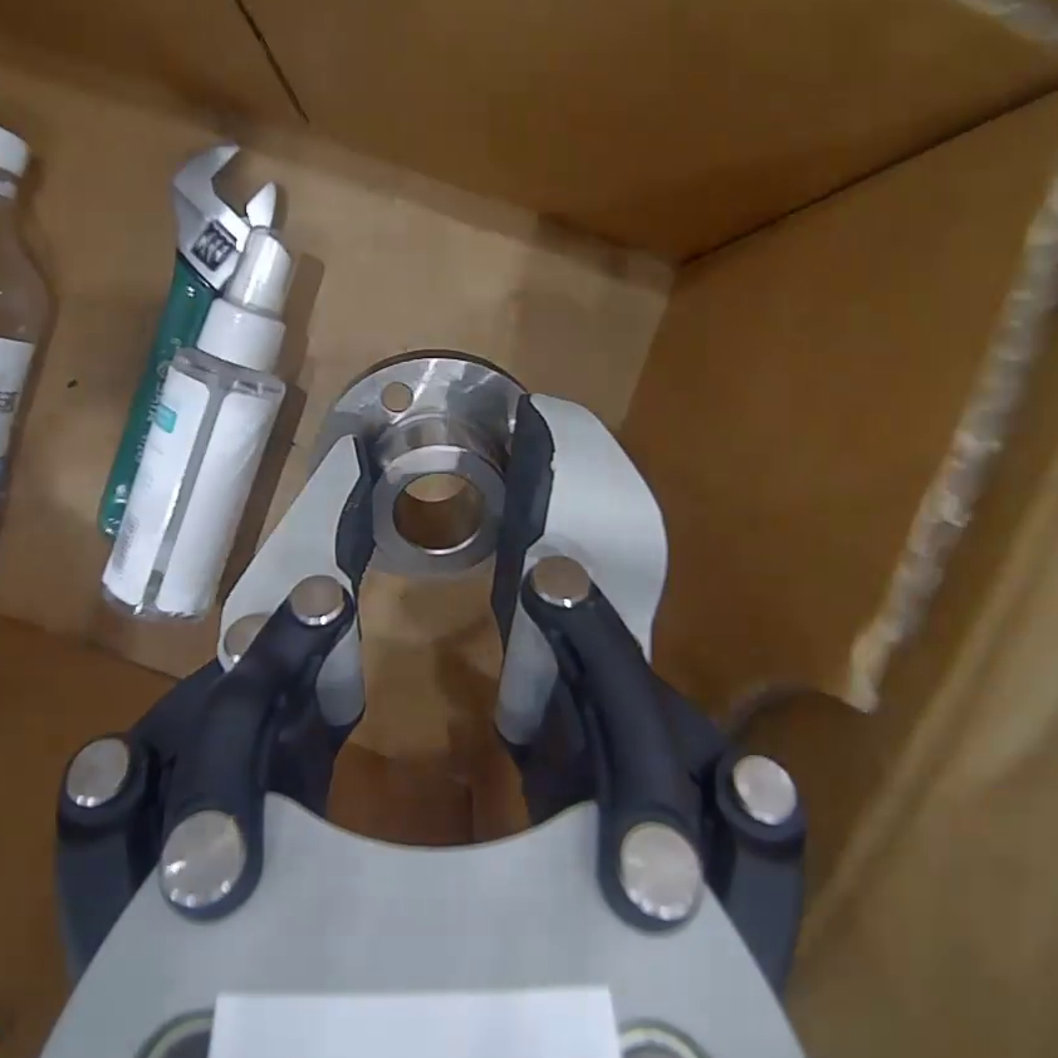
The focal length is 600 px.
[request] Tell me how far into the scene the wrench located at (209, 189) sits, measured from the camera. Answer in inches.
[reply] About 8.3 in.
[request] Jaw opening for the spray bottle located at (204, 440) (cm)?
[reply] About 3.8 cm.
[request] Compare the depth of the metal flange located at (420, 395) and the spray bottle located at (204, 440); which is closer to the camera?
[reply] The metal flange.
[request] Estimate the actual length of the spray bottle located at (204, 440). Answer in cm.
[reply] About 13.9 cm.
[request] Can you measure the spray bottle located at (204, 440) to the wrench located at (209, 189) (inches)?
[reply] About 3.5 in.
